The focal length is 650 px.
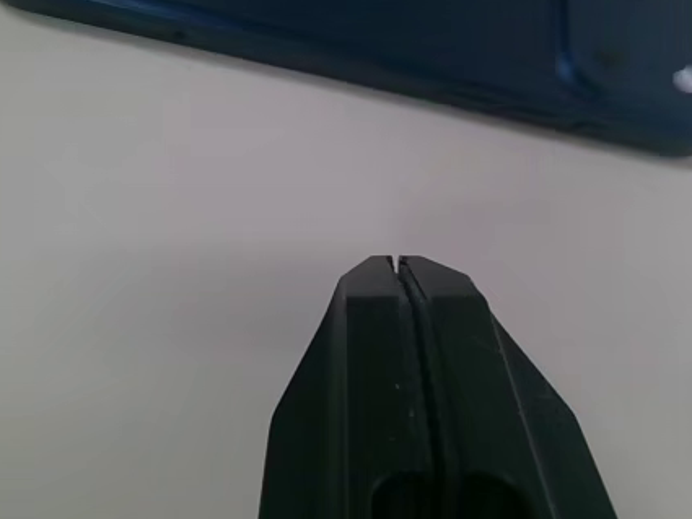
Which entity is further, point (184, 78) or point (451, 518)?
point (184, 78)

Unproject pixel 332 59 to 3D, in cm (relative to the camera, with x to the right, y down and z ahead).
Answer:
(-0.3, -4.0, 12.5)

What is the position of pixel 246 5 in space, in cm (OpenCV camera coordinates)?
(-1.9, -5.0, 12.3)

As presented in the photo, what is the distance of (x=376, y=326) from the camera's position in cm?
7.2

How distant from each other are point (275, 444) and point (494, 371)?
0.023 metres

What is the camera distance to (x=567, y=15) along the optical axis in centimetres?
14.1

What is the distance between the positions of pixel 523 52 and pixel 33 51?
0.099 metres

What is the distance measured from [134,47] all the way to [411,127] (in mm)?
57

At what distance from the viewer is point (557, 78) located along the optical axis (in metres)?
0.135

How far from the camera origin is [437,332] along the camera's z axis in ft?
0.231

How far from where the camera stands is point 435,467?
0.194 ft

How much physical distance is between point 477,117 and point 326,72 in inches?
1.33

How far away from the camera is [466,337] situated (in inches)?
2.74

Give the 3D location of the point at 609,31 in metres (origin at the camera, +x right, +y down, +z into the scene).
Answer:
(0.059, -0.051, 0.141)

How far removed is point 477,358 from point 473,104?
7.9 centimetres

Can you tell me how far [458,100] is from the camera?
0.132 meters

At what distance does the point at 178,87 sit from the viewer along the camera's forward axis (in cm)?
12.3

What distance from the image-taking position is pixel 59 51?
0.121m

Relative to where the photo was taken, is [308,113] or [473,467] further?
[308,113]

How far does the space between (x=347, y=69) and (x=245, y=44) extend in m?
0.021
